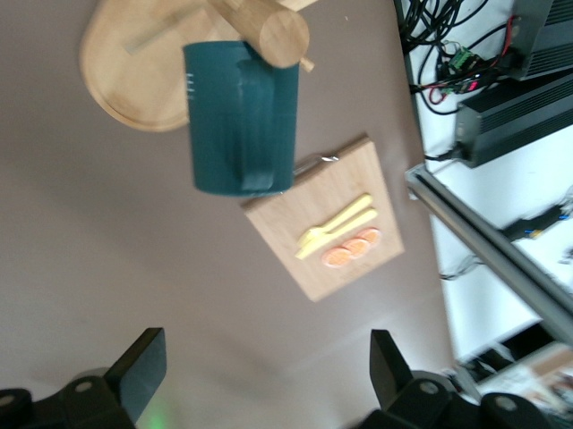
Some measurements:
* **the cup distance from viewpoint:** 175 mm
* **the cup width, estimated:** 58 mm
